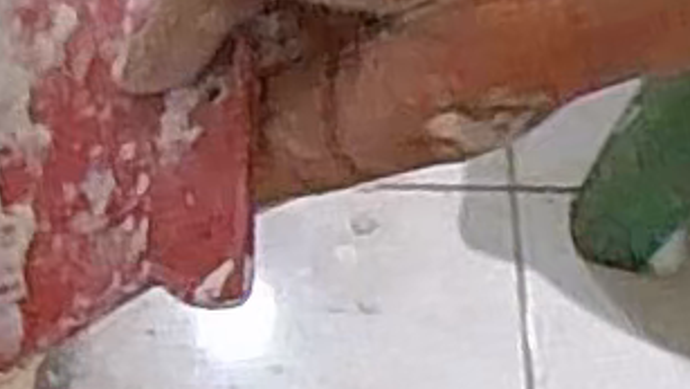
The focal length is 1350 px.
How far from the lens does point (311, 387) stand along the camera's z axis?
34.85 inches

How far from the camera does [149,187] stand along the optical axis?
0.31 m

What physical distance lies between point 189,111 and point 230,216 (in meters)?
0.03

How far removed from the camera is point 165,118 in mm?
314

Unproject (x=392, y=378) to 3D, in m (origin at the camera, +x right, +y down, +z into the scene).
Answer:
(0.031, 0.121, 0.892)

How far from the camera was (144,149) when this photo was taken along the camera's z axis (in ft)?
1.03

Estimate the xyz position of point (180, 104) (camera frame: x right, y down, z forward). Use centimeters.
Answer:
(-3.8, -2.1, 31.3)

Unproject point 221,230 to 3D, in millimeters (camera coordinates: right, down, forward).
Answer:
(-27, 8, 292)

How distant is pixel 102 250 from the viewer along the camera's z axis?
1.004 ft

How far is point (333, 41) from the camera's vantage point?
0.31m

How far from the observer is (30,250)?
31.8cm

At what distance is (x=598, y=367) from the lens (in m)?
0.90

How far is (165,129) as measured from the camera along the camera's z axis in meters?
0.31
